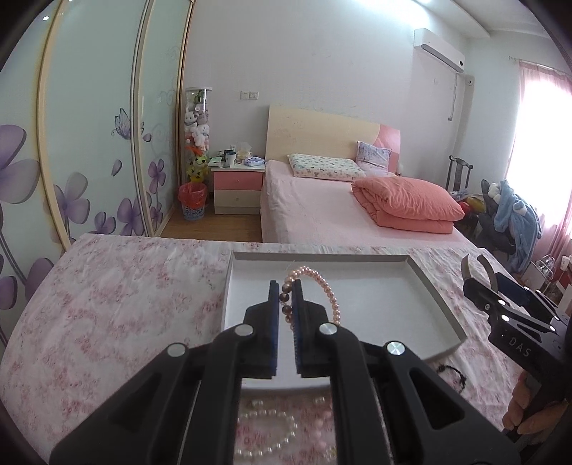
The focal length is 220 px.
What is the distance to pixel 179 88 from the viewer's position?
1.551 m

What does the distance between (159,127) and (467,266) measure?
74.47 inches

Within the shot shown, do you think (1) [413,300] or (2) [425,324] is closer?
(2) [425,324]

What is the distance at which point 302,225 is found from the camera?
1.114m

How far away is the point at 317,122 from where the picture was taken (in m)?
1.926

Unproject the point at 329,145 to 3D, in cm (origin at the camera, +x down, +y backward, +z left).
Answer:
(-87.9, -204.3, -44.7)

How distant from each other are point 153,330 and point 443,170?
343.0 centimetres

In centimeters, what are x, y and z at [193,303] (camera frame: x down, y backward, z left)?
(9.6, -27.1, 12.4)

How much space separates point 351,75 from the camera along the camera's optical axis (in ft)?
5.703

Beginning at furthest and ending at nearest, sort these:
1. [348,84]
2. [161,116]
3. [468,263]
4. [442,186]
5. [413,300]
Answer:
[442,186], [348,84], [161,116], [413,300], [468,263]

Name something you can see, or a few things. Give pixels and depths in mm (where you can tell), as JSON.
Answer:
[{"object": "floral bedspread", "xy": [107, 304], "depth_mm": 230}, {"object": "pink pearl bracelet", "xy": [324, 286]}]

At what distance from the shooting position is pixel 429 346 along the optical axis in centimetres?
23.2

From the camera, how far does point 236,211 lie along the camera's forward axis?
6.536 ft

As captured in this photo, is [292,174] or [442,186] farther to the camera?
[442,186]

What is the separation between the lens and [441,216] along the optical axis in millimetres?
1135

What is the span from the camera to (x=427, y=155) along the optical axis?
2.286 meters

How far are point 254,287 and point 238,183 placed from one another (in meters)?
1.666

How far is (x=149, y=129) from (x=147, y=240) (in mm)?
1316
